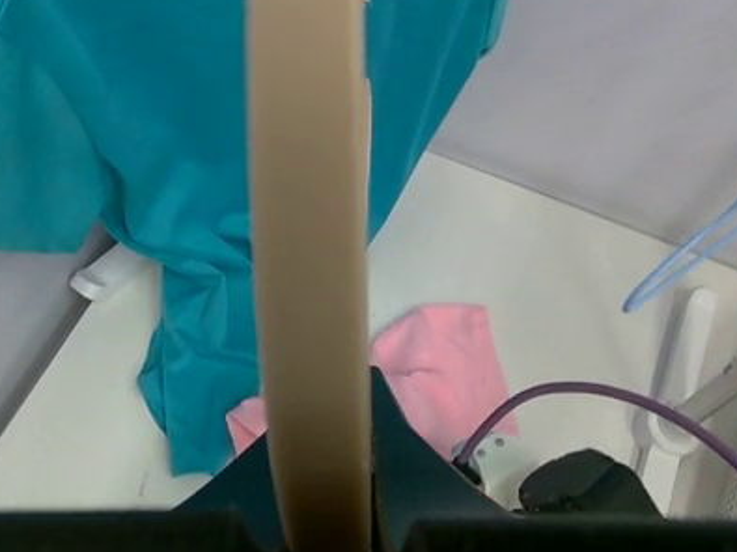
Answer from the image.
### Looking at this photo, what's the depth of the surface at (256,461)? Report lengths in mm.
94 mm.

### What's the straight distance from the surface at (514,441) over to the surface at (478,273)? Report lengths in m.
0.190 m.

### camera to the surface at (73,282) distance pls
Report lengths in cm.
65.8 cm.

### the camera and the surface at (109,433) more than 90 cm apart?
No.

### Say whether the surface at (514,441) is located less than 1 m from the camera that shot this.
Yes.

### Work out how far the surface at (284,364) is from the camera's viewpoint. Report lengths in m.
0.060 m.

